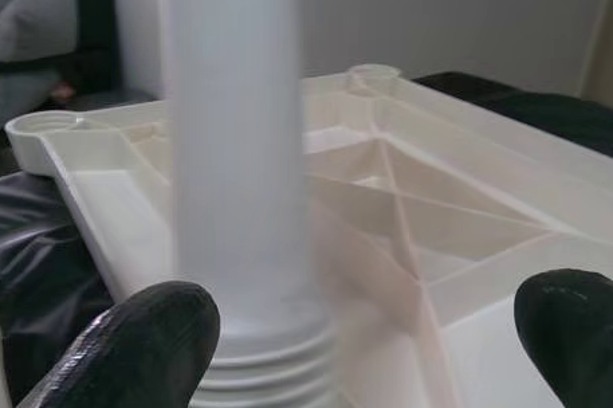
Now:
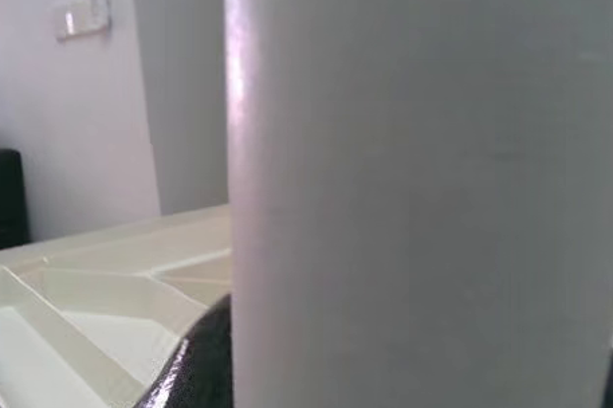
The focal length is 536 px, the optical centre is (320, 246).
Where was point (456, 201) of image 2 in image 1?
out of view
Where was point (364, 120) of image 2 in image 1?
out of view
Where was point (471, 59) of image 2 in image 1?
out of view
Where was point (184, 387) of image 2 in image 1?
on the gripper
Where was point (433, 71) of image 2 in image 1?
out of view
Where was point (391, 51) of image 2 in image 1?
out of view
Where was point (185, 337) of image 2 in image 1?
on the gripper
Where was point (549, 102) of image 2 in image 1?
out of view
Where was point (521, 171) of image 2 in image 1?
out of view
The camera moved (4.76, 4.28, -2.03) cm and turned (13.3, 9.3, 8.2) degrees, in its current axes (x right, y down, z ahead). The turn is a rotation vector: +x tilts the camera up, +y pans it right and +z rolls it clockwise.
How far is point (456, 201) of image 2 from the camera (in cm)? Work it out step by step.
Same point in image 1: out of view, so can't triangulate
Estimated depth: about 5.2 cm
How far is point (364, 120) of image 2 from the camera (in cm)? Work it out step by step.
Same point in image 1: out of view, so can't triangulate
Estimated depth: about 5.3 cm
